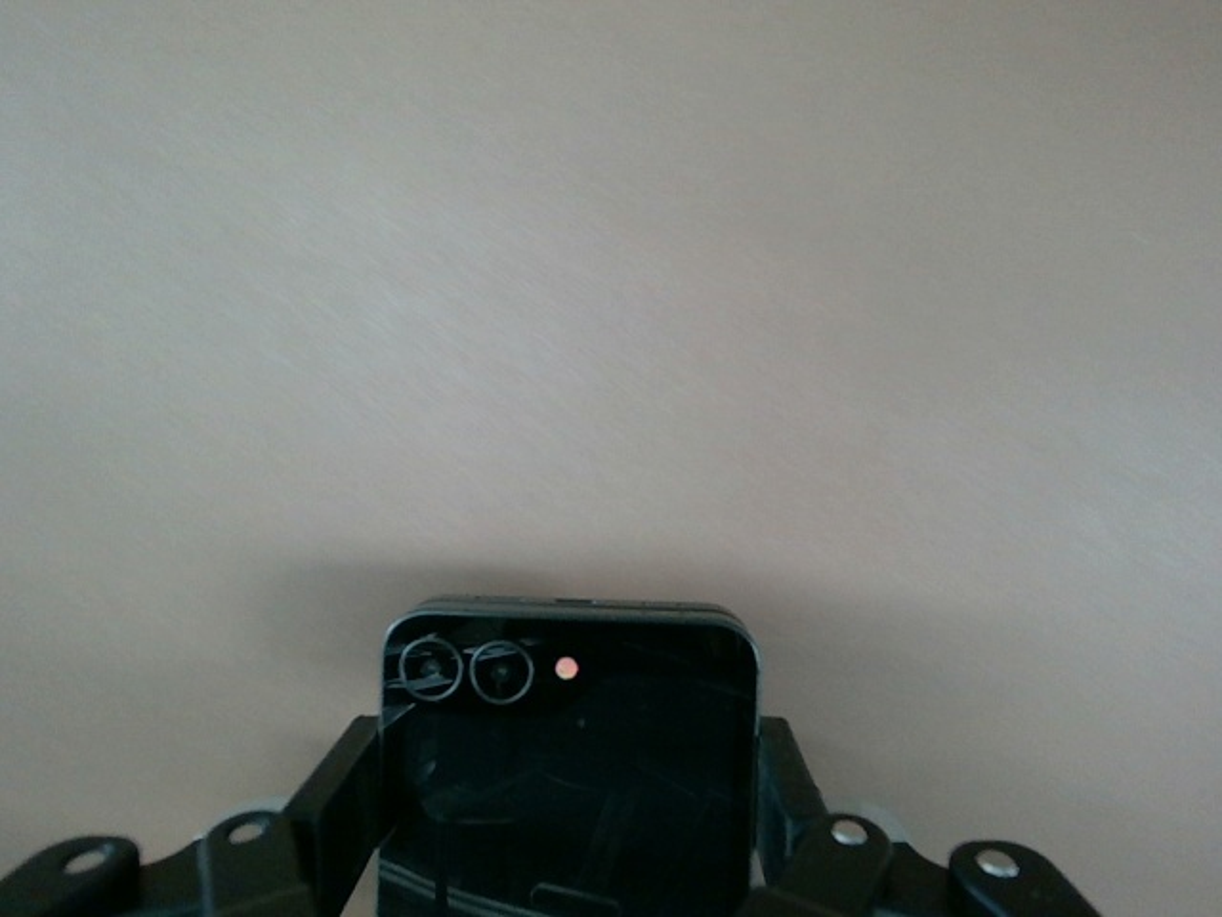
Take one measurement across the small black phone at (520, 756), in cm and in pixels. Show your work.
Actual span ≈ 6.8 cm
Endpoints: (384, 755), (754, 760)
Span in pixels = √((754 - 384)² + (760 - 755)²) = 370 px
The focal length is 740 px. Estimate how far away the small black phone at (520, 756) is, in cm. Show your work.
Depth = focal length · actual span / span in pixels = 740 · 6.8 / 370 = 13.6 cm
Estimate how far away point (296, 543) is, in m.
0.19
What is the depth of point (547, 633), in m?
0.13
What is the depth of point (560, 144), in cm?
19.4
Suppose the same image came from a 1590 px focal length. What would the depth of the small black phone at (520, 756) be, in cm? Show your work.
Depth = focal length · actual span / span in pixels = 1590 · 6.8 / 370 = 29.2 cm
